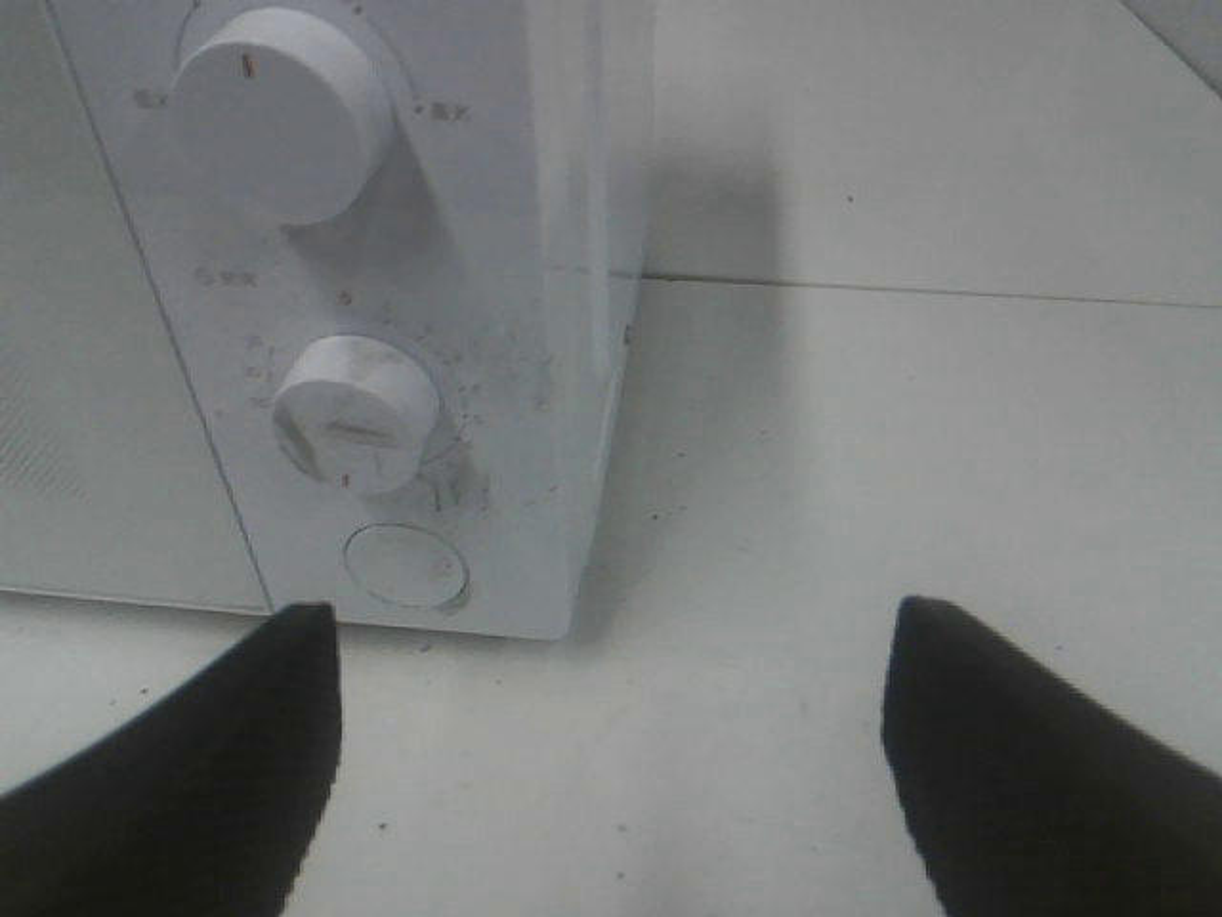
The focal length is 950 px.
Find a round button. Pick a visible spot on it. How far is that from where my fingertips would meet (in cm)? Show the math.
Where the fingertips would meet: pixel (611, 670), depth ≈ 12.0 cm
Round button: pixel (281, 113), depth ≈ 17.3 cm
Ahead = object depth − fingertip depth = 17.3 − 12.0 = 5.3 cm
Right of the fingertips ≈ -5.9 cm
Down from the fingertips ≈ -8.7 cm
Total distance = √(ahead² + right² + down²) = √(5.3² + (-5.9)² + (-8.7)²) = 11.8 cm
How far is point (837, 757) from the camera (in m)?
0.282
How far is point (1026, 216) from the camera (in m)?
0.555
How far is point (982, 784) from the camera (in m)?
0.096
